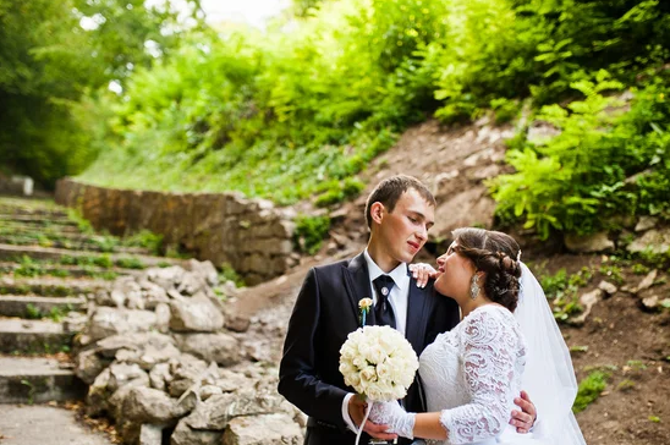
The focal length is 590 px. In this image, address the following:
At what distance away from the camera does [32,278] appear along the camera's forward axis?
7.70 meters

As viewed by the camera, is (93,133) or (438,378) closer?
(438,378)

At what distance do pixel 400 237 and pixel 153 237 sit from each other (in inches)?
375

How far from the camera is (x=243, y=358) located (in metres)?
6.42

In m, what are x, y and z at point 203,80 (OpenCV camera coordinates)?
(-3.29, -3.56, 14.95)

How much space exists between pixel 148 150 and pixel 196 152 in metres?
3.55

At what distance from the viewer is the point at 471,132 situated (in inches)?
302

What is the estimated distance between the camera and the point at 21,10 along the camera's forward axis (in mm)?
13002

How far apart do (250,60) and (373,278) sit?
10924mm

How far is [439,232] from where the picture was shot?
20.8 ft

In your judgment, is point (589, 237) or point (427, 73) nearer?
point (589, 237)

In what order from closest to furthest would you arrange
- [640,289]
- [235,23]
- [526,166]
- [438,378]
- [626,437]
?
[438,378] < [626,437] < [640,289] < [526,166] < [235,23]

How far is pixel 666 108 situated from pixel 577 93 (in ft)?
4.32

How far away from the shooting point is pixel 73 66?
20746 millimetres

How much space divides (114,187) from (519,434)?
12.6 m

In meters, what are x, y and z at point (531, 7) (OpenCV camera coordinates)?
(2.34, -2.56, 7.08)

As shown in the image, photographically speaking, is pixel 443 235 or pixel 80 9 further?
pixel 80 9

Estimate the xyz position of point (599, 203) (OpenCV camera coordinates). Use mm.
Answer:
(2325, -166, 5187)

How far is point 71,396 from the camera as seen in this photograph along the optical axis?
18.0 ft

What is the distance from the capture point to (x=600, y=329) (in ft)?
14.9

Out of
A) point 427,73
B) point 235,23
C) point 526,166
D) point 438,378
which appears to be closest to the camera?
point 438,378

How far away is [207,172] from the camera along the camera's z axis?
12252 mm

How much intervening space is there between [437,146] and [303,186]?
2.33 meters
